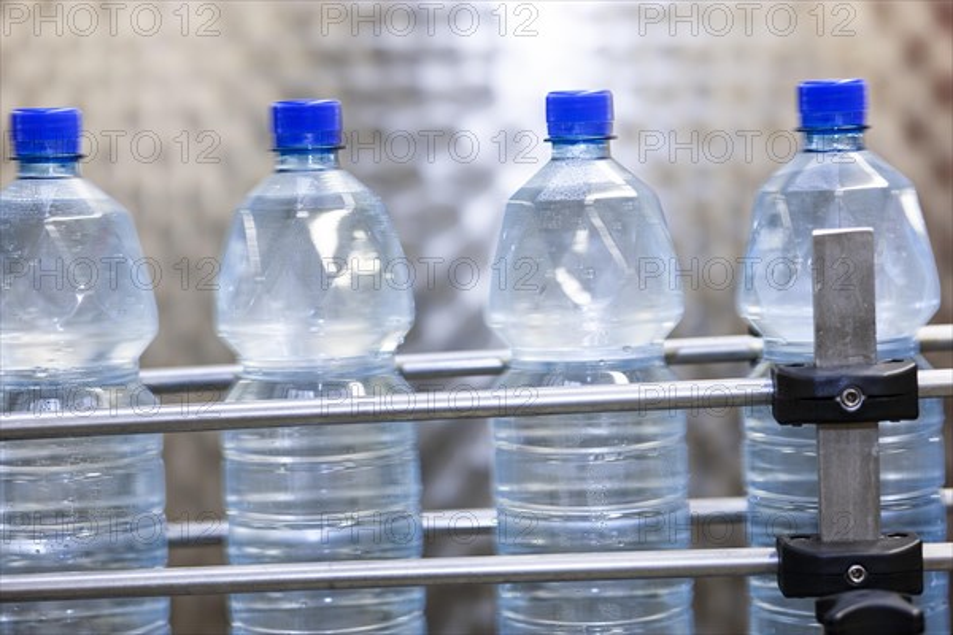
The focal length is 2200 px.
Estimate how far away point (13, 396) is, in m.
0.984
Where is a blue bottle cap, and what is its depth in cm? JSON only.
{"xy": [45, 132], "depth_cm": 94.8}
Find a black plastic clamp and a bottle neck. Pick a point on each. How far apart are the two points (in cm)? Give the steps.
Black plastic clamp: at (845, 394), depth ≈ 87.1 cm
Bottle neck: at (834, 140), depth ≈ 98.1 cm
Offset across the image ≈ 11.1 cm
Depth offset = 98.1 − 87.1 = 11.0 cm
Distance = √(offset across the image² + depth offset²) = √(11.1² + 11.0²) = 15.6 cm
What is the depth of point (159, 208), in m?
1.091
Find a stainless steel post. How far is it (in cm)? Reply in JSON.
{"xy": [842, 351], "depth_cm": 88.0}
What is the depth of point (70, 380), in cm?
100.9
